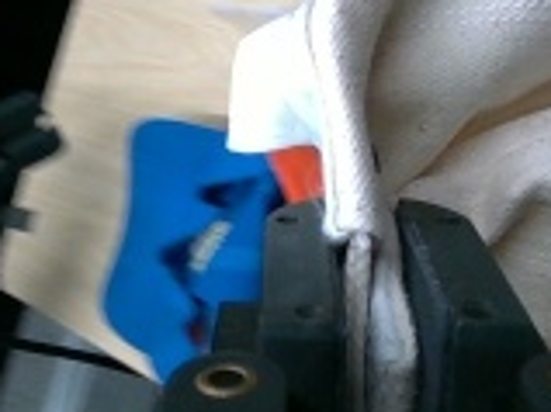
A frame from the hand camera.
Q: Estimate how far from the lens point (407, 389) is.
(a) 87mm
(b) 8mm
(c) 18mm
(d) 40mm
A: a
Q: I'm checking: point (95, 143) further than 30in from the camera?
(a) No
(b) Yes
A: a
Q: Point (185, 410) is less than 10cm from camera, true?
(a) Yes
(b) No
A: a
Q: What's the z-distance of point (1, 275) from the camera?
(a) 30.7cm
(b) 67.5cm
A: b
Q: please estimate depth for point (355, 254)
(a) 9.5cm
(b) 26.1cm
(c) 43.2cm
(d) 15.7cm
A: a
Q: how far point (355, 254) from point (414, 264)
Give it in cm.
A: 0.7cm
